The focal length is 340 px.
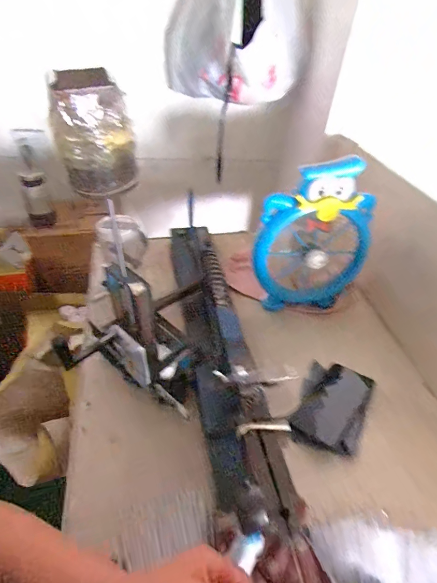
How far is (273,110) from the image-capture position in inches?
42.78

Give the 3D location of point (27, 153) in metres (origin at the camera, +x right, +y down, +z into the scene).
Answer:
(-0.589, -0.425, 1.058)

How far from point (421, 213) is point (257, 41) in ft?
1.507

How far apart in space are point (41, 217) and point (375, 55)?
1048 millimetres

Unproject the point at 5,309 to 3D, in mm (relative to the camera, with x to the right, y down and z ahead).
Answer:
(-687, 58, 1108)

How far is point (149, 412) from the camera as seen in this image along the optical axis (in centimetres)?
56.9

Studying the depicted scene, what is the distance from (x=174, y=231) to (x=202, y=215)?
55.3 cm

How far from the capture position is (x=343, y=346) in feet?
2.277

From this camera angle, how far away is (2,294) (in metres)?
1.079

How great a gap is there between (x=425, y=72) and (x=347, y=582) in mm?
1297

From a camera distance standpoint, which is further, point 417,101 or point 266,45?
point 417,101

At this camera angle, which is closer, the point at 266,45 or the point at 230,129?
the point at 266,45

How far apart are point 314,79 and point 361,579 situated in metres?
1.169

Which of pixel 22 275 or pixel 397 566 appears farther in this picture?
pixel 22 275

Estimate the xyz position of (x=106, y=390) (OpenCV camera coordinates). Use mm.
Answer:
(-192, 170, 588)

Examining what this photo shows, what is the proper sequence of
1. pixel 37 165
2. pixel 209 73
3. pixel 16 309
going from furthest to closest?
pixel 16 309 > pixel 37 165 > pixel 209 73

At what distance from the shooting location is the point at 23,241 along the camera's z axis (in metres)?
1.138

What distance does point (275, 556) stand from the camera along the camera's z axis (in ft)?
1.213

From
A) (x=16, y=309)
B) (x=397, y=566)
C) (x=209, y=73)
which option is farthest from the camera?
(x=16, y=309)

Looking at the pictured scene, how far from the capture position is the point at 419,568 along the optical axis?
1.073 ft

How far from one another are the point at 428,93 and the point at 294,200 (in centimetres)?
91.7

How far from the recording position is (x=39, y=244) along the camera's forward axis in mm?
1128

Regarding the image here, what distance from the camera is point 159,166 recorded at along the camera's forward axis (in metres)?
1.244
